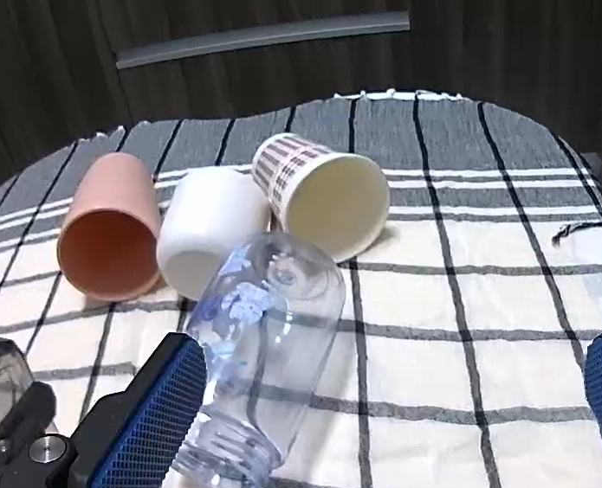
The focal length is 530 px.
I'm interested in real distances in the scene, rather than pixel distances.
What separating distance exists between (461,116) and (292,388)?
1.105 feet

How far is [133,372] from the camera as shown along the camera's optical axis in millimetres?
312

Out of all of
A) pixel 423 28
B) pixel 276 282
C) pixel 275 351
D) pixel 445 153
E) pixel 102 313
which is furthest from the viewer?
pixel 423 28

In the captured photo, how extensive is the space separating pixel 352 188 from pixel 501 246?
10.6 centimetres

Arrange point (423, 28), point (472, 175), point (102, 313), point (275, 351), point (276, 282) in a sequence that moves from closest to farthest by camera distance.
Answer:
point (275, 351) < point (276, 282) < point (102, 313) < point (472, 175) < point (423, 28)

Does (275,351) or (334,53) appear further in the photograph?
(334,53)

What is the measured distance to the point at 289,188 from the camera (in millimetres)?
321

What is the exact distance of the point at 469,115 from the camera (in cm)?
47.1

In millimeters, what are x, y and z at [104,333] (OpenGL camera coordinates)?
(-134, -62, -342)

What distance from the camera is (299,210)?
0.32m

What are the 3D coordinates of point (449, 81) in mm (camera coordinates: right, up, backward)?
(286, 317, -976)

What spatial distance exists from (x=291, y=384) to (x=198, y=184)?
0.16m

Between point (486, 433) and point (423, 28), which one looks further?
point (423, 28)

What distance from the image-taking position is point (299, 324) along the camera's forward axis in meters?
0.25

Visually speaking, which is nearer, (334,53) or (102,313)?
(102,313)

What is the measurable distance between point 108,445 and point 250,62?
3.265 ft

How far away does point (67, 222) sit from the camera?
32.6 cm

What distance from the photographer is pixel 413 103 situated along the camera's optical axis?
505 millimetres

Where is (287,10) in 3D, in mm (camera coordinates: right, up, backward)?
(-36, 429, -923)

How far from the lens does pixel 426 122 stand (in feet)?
1.54

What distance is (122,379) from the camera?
309mm

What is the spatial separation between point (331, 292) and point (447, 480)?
4.32 inches

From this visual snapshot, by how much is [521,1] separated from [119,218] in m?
0.83
